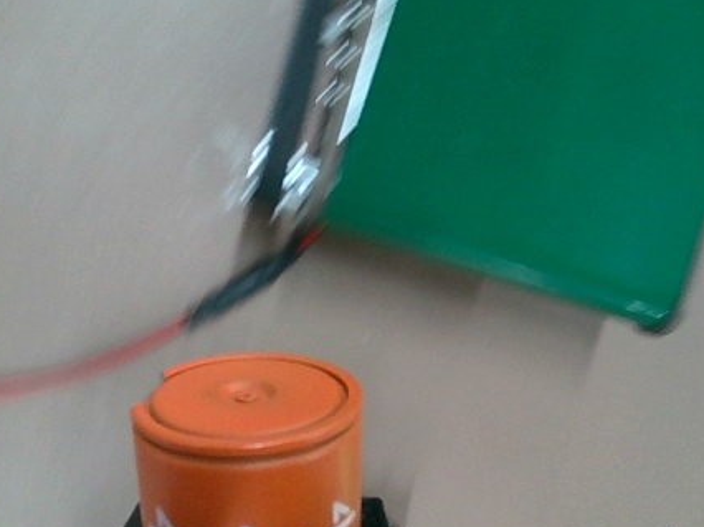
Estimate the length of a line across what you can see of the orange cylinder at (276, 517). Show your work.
Actual span ≈ 4.0 cm
Endpoints: (142, 517), (359, 517)
Span in pixels = 359 - 142 = 217 px
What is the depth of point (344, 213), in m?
0.23
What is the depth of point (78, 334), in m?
0.28
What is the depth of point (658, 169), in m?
0.24
